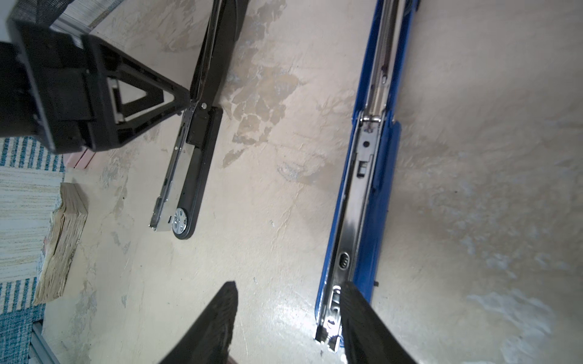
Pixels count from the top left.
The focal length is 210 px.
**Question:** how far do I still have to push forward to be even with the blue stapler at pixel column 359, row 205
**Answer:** About 4.7 centimetres.

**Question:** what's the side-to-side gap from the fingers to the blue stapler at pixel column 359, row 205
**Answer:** 4.7 centimetres to the right.

